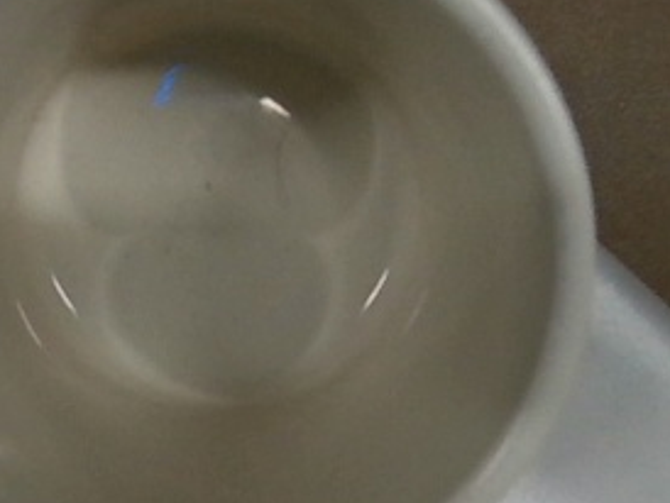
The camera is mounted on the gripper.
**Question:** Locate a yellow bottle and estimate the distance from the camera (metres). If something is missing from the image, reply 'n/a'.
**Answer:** n/a

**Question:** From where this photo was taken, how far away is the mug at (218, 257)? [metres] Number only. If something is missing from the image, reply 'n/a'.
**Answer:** 0.192

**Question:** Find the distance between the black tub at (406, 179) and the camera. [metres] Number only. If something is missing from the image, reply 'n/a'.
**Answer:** n/a

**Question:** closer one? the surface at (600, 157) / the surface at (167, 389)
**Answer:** surface at (167, 389)

